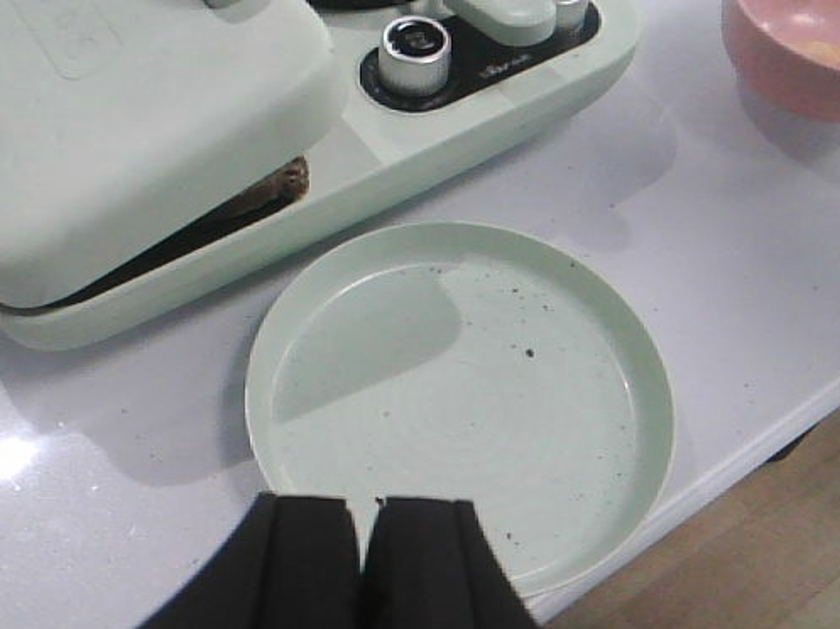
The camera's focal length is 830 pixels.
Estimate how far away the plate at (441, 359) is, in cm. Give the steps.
Real size: about 18.4 cm
Edges: (260, 330), (668, 462)
Size in pixels = sqrt((668 - 260)^2 + (462 - 330)^2) = 429 px
Distance from the camera = focal length * real size / size in pixels = 830 * 18.4 / 429 = 35.6 cm
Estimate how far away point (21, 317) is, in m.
0.322
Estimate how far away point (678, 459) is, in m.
0.366
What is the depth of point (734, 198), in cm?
44.5
